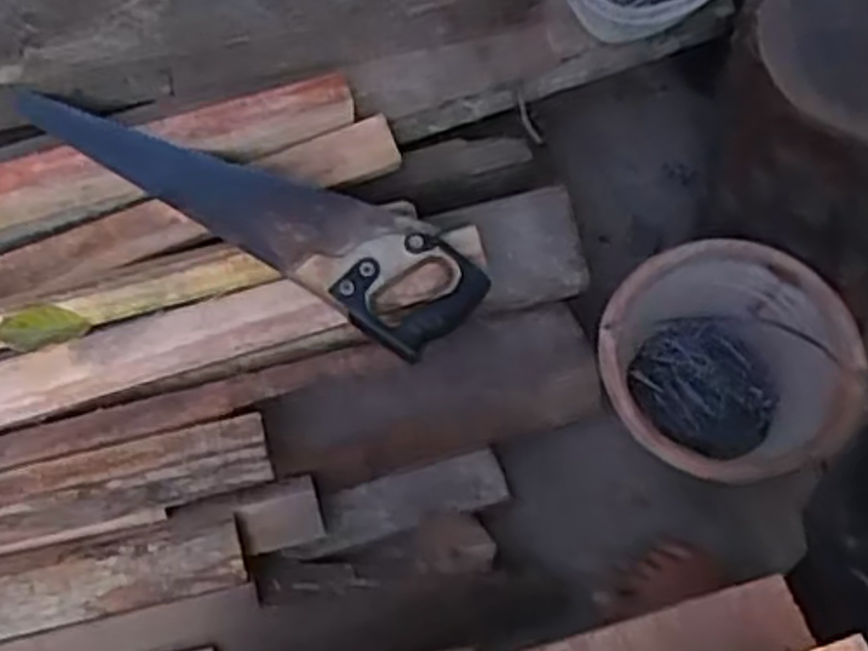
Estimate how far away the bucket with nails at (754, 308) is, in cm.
110.0
